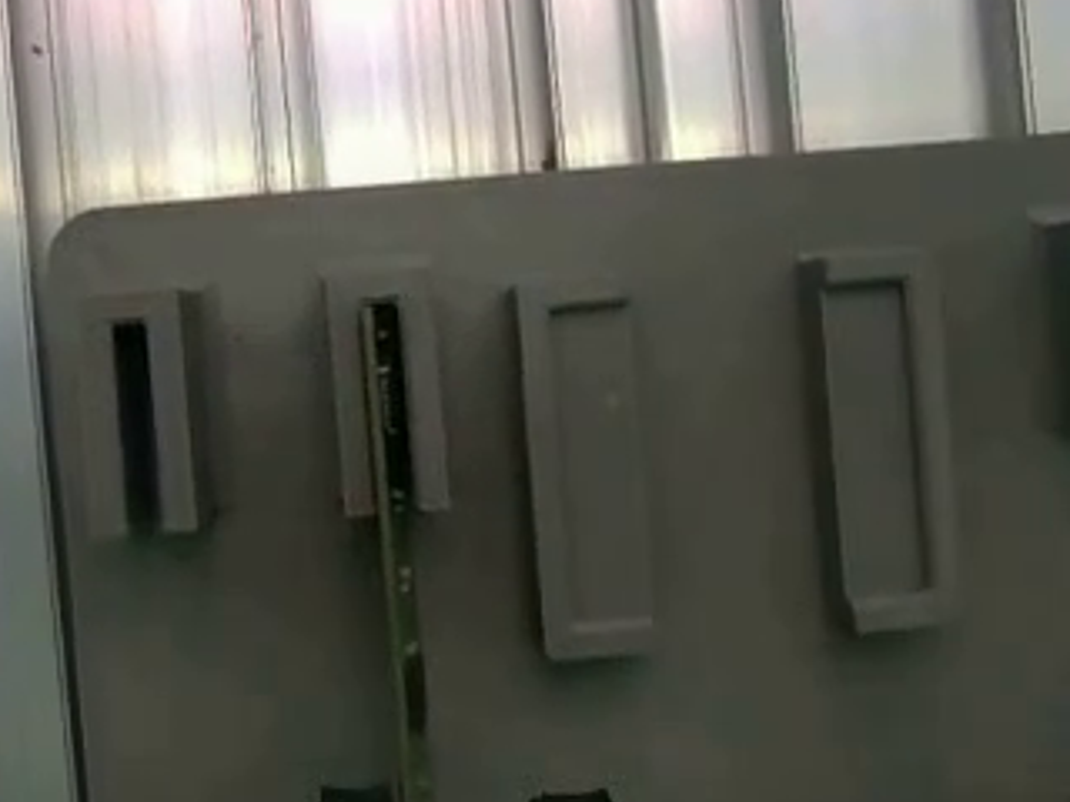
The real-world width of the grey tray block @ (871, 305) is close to 2.1 centimetres.
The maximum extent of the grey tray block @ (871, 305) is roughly 5.7 centimetres.
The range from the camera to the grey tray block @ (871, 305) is 20.2 centimetres.
